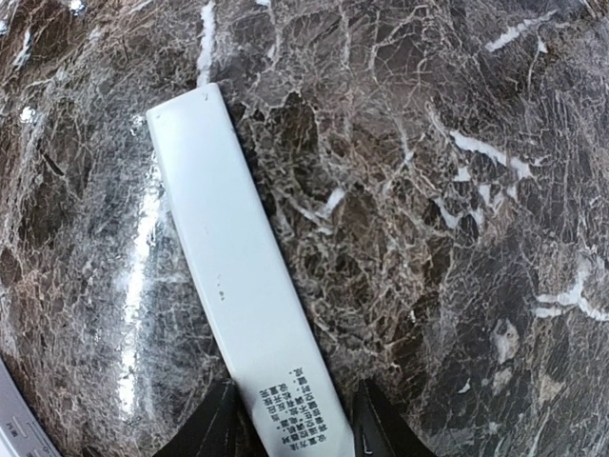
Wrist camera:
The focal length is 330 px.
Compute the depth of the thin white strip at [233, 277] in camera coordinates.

9.7 cm

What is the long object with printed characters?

It is a smooth white rectangular bar with dark Chinese text at one end.

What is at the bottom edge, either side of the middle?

Black gripper fingertips

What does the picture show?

A long white bar with printed Chinese characters lies on a dark, veined marble-look surface, with black gripper tips at the bottom edge and part of another pale object at the lower left.

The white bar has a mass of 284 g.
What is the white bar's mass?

The white bar's mass is 284 g.

